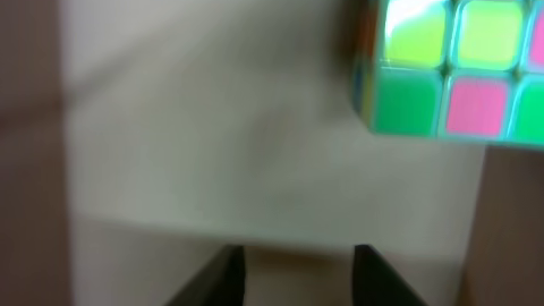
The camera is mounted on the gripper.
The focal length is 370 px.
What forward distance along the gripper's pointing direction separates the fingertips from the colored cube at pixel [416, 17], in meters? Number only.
0.027
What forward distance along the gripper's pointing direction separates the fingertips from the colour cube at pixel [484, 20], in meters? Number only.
0.026
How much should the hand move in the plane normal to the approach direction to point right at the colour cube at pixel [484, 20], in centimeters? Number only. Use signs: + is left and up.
-5.0, 5.8
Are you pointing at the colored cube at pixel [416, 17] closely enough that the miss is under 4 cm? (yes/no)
no
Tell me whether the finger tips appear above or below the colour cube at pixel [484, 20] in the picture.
below
